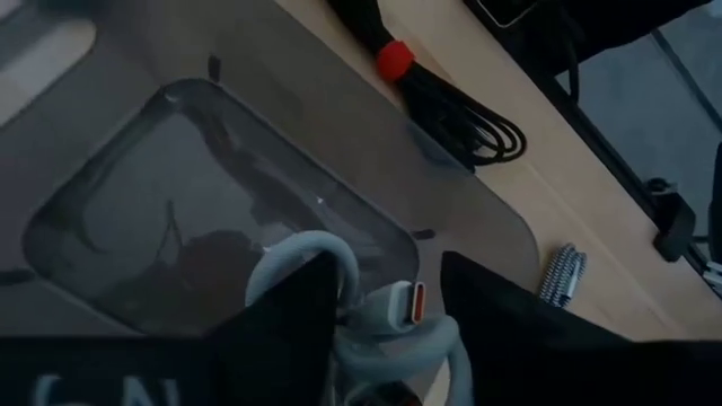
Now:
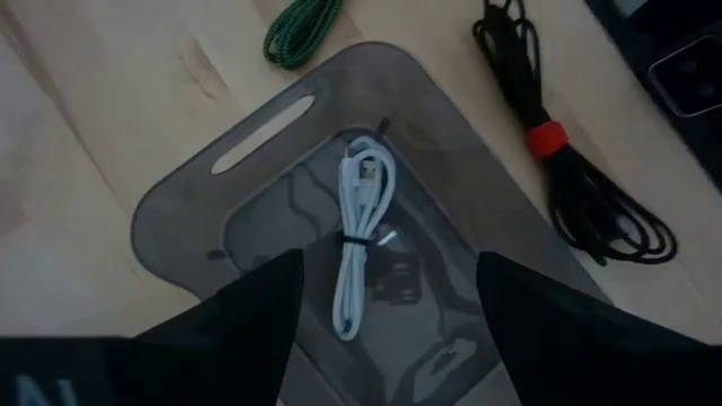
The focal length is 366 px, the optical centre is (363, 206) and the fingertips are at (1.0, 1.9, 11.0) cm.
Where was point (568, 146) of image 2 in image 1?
[416, 64]
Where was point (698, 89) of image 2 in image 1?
out of view
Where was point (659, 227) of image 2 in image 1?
[508, 127]
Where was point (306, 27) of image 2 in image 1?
out of view
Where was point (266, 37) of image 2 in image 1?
out of view
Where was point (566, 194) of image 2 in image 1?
[423, 110]
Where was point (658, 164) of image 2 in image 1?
[493, 74]
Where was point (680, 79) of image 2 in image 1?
out of view
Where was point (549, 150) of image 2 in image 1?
[401, 70]
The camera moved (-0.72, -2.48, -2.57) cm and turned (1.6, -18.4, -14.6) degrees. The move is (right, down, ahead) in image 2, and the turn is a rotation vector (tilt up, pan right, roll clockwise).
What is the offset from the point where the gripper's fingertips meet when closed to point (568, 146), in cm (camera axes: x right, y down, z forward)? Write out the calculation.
Match in image 1: (416, 64)
Lens distortion: small
Corrected for the turn = (416, 64) rotated by (-1.6, 18.4, 14.6) degrees = (583, 95)
Parallax in y = 95 - 146 = -51 px
Pixels from centre = 95 - 206 = -111 px
Depth = (focal length * move down - pixels from centre * move ahead) / parallax = (366 * (-2.48) - (-111) * (-2.57)) / (-51) = (-907.68 - 285.27) / (-51) = -1192.95 / (-51) = 23.4 cm
Right of the camera = (x - centre x) * depth / focal length = (568 - 363) * 23.4 / 366 = 13.1 cm
Down from the camera = (y - centre y) * depth / focal length = (146 - 206) * 23.4 / 366 = -3.8 cm
From the fingertips = (right, down, depth) - fingertips = (13.1, -3.8, 23.4) - (1.0, 1.9, 11.0) = (12.1, -5.7, 12.4) cm
Is that point where the fingertips would close? no
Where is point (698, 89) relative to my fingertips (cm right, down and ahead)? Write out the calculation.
Match in image 1: out of view, so can't triangulate
Estimated depth ~ 22.7 cm
Right of the camera ~ 21.1 cm
Down from the camera ~ -7.4 cm
From the fingertips = (right, down, depth) - fingertips = (21.1, -7.4, 22.7) - (1.0, 1.9, 11.0) = (20.1, -9.3, 11.7) cm
Is that point where the fingertips would close? no
